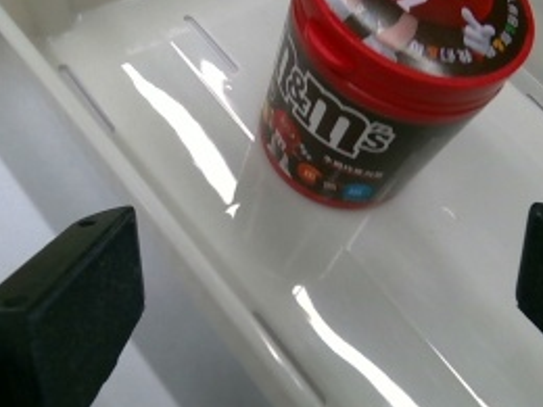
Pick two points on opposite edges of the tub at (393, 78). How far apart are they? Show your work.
Physical size ≈ 5.8 cm
Edges: (283, 44), (494, 97)
Size in pixels = √((494 − 283)² + (97 − 44)²) = 218 px
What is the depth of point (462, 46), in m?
0.109
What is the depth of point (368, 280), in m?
0.162
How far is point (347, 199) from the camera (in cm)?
16.1
